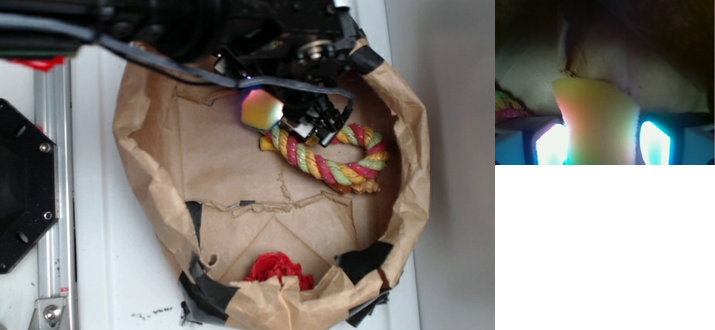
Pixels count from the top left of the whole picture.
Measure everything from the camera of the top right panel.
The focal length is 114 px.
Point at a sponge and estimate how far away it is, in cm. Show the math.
Position in the image: (598, 113)
Edges: (564, 121), (637, 121)
Span in pixels = 637 − 564 = 73 px
Real span ≈ 5.2 cm
Distance from the camera = focal length × real span ÷ span in pixels = 114 × 5.2 ÷ 73 = 8.1 cm
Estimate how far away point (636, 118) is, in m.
0.081
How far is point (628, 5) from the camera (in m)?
0.071
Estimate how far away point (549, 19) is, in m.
0.072
